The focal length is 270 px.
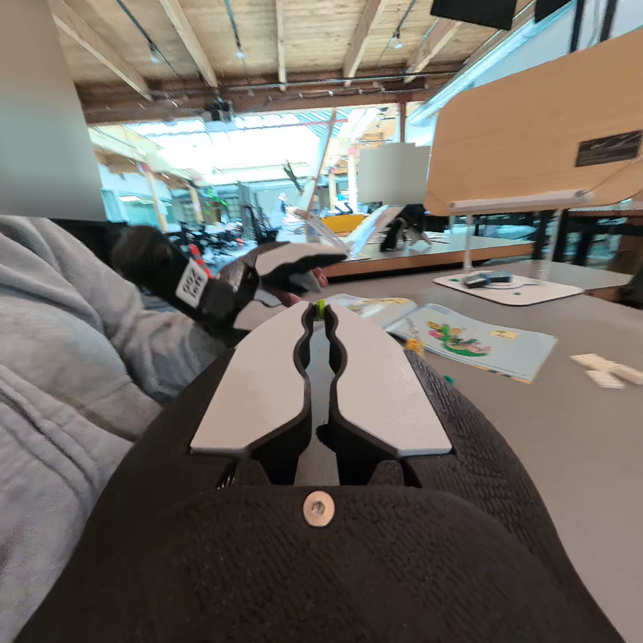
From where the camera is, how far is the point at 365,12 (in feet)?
12.308

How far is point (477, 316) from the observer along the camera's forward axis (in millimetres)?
433

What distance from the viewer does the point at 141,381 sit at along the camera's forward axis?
0.321 m

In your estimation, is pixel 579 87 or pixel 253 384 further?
pixel 579 87

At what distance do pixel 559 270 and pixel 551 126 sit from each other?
1.066 feet

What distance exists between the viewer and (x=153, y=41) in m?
3.748

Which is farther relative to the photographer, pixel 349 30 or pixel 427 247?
pixel 349 30

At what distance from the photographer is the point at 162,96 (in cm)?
477.2

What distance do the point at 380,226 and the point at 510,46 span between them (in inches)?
191.24

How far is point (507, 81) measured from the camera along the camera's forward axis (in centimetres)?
48.8

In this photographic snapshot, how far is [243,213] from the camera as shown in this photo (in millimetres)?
1811

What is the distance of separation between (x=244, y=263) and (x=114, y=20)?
17.758 feet

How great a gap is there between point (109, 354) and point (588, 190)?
68.1cm

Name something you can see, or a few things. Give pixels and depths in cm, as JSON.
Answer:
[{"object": "grey table", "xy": [521, 435], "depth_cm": 21.5}, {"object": "grey sleeve", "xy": [69, 348], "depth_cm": 20.6}, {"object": "booklet", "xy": [470, 341], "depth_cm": 36.0}, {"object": "white stand", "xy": [504, 292], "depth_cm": 51.7}]

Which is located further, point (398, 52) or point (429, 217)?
point (398, 52)

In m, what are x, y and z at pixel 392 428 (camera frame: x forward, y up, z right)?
(0.069, -0.027, 0.018)

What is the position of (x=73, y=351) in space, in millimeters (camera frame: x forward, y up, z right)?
(209, -23, -192)

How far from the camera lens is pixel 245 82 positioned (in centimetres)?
492.4
